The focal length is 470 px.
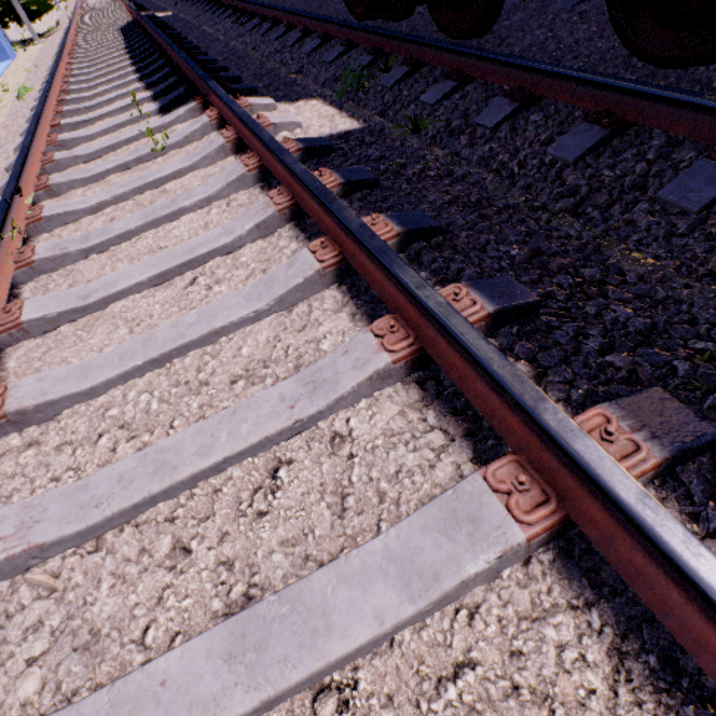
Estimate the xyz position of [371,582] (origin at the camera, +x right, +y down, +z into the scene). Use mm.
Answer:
(31, 627, 1415)

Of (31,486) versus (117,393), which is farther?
(117,393)

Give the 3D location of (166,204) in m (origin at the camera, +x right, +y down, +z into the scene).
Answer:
(-1.47, -1.18, 3.41)

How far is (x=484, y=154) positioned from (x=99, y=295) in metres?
2.68

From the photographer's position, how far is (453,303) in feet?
6.41

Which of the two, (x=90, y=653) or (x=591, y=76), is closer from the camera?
(x=90, y=653)

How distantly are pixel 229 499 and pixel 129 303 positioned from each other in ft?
5.24

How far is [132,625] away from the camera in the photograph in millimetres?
1532

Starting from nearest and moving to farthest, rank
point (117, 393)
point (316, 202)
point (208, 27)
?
point (117, 393)
point (316, 202)
point (208, 27)

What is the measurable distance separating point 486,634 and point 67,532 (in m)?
1.43

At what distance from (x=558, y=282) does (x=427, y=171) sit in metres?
1.42

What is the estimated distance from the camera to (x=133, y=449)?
201 cm

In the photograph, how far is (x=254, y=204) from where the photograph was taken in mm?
2996

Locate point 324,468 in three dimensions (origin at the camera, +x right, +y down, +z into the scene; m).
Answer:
(-0.13, 0.39, 1.76)

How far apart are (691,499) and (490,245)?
1427 millimetres

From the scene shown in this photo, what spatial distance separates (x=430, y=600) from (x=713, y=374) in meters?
1.29

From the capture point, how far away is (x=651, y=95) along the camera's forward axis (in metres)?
2.65

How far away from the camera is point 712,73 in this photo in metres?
3.07

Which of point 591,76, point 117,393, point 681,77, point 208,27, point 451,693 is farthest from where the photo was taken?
point 208,27

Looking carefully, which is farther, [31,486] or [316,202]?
[316,202]

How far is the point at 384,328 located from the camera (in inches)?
76.3

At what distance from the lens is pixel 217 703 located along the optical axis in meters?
1.29

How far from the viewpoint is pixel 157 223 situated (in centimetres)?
334
